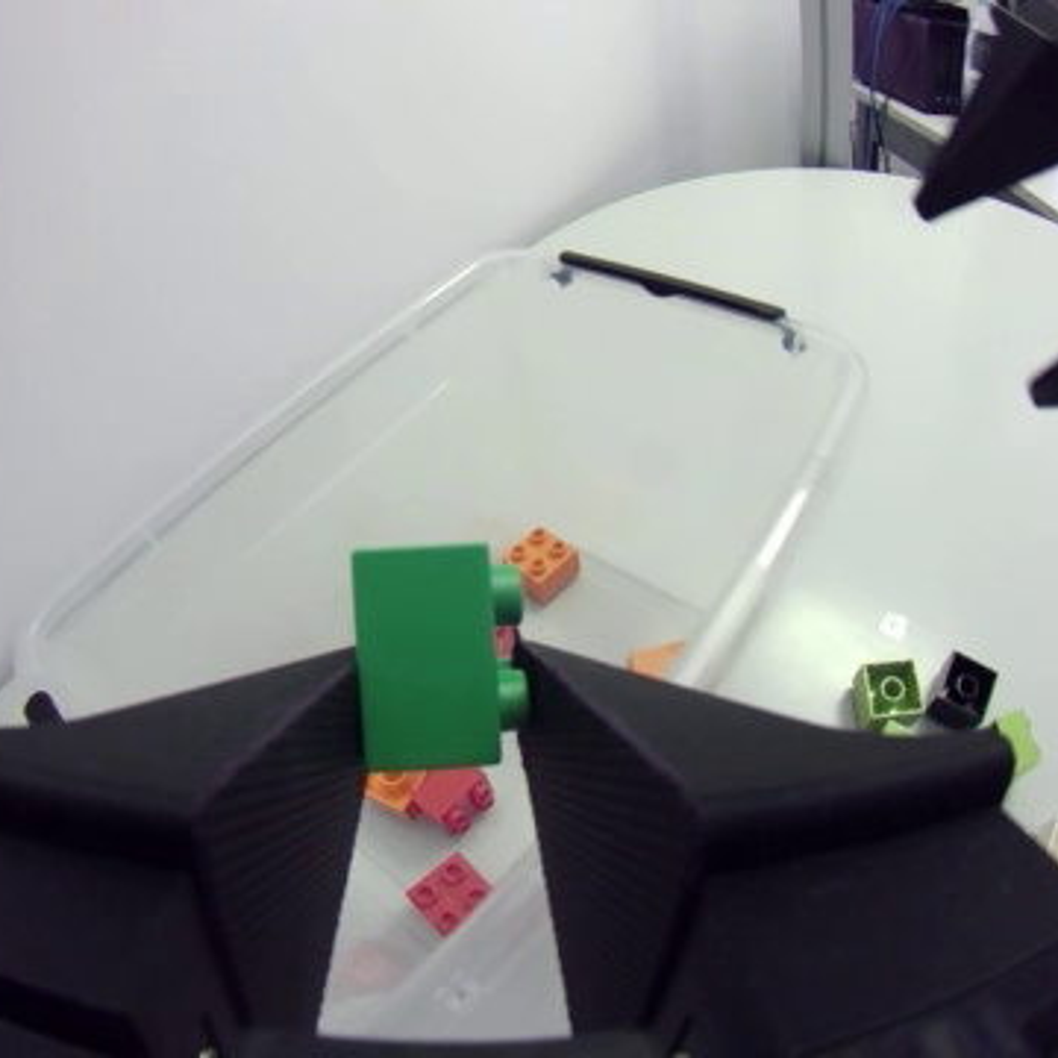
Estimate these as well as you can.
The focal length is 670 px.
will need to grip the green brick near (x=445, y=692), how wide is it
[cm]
1.9 cm.
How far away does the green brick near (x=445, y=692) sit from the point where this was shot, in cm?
8.9 cm.
